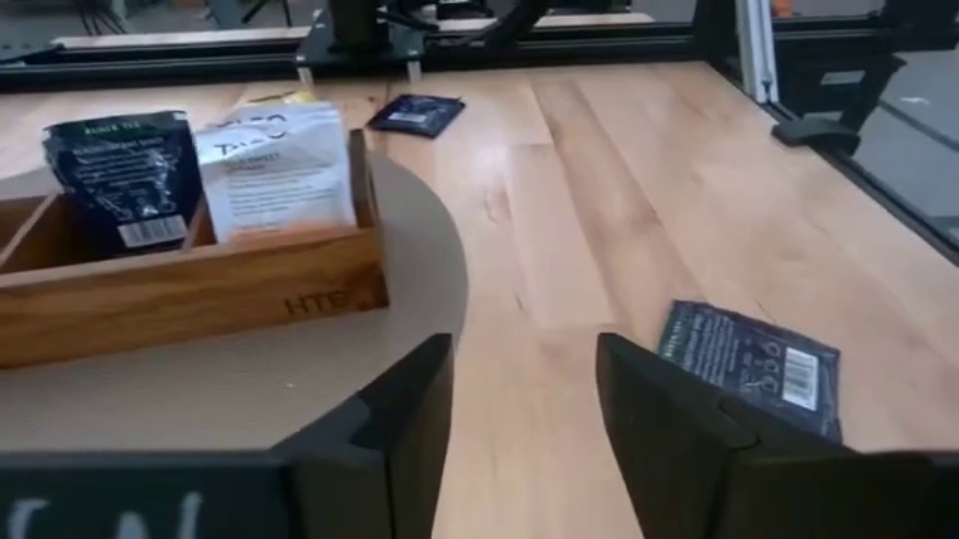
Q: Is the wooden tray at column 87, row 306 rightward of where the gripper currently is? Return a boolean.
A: False
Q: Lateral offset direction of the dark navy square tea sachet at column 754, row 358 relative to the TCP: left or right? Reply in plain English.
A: Relative to the gripper, the dark navy square tea sachet at column 754, row 358 is on the right.
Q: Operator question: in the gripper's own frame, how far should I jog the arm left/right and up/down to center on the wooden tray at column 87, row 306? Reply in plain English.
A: The alignment correction needed for the wooden tray at column 87, row 306 in the gripper's frame is 18cm left and 3cm down.
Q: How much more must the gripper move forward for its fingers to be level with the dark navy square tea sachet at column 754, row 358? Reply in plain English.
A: The axial distance from the jaws to the dark navy square tea sachet at column 754, row 358 is 9cm.
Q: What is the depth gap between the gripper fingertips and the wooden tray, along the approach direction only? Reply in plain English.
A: Depth-wise, along the approach, the wooden tray lies in front of the fingers by 10cm.
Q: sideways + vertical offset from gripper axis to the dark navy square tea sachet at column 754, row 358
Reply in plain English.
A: The sideways and vertical offset from the gripper's axis to the dark navy square tea sachet at column 754, row 358 is 11cm right and 5cm down.
